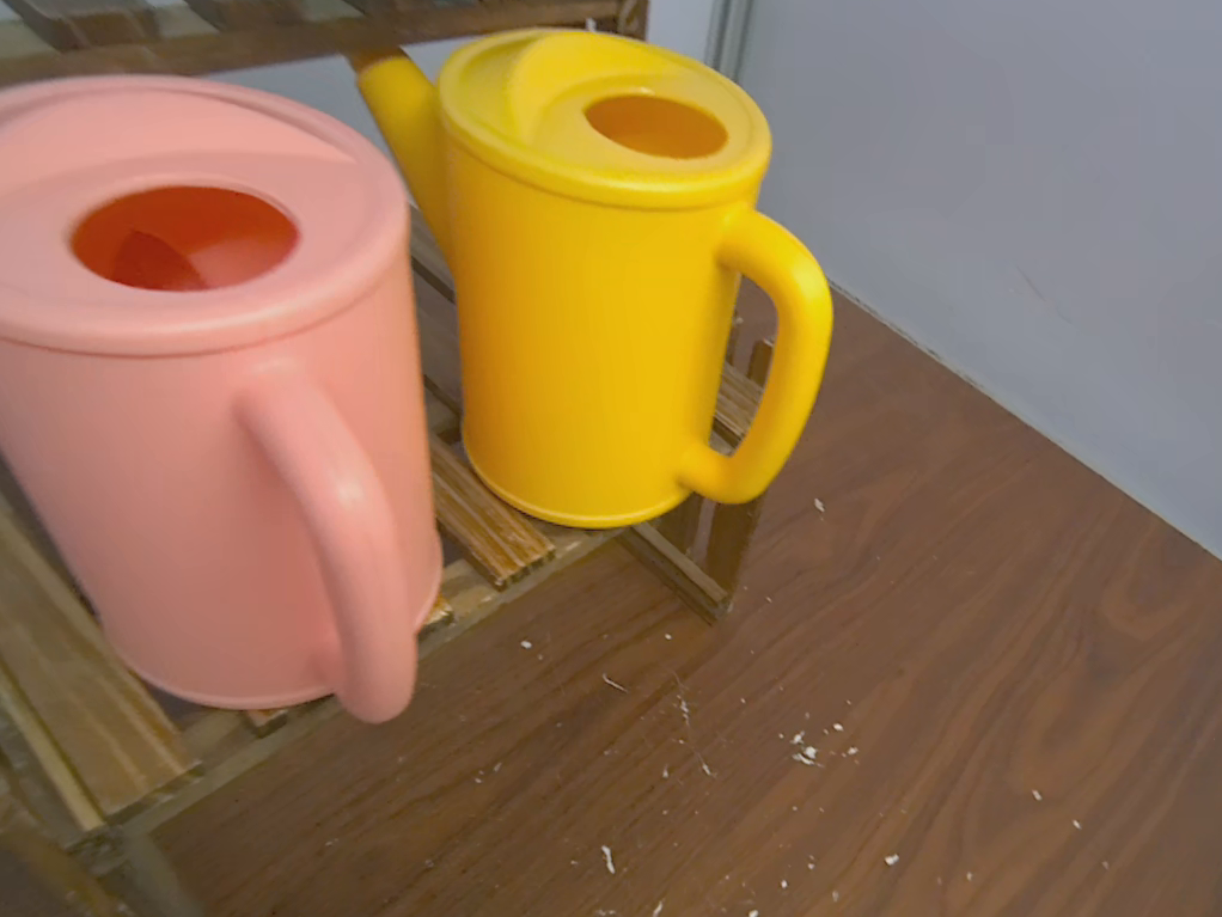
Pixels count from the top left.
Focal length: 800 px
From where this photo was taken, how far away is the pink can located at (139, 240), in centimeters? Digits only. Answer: 17.6
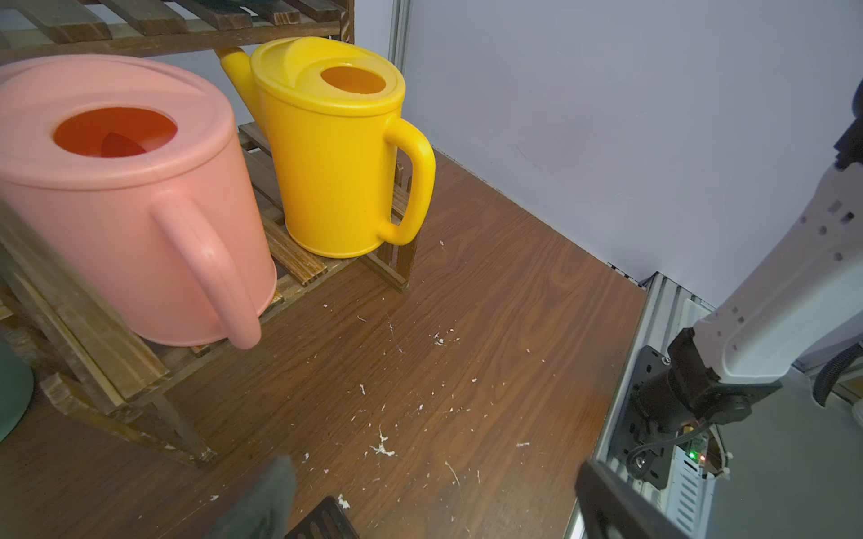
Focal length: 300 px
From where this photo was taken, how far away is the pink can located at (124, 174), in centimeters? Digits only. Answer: 11.8
